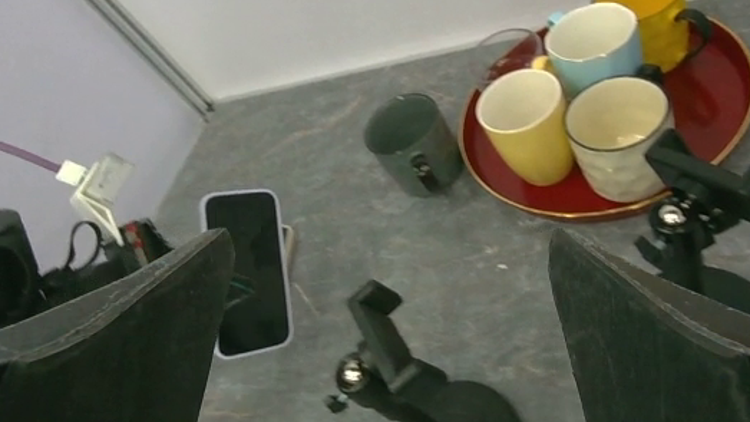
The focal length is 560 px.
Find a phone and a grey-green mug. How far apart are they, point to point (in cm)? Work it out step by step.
Phone: pixel (257, 325), depth ≈ 52.3 cm
Grey-green mug: pixel (400, 128), depth ≈ 65.5 cm
Offset in the image plane ≈ 23.5 cm
Depth offset = 65.5 - 52.3 = 13.2 cm
Total distance = sqrt(offset in the image plane^2 + depth offset^2) = sqrt(23.5^2 + 13.2^2) = 27.0 cm
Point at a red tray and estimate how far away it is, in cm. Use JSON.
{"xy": [711, 91], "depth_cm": 55.7}
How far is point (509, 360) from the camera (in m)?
0.485
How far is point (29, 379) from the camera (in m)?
0.068
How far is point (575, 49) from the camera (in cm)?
53.9
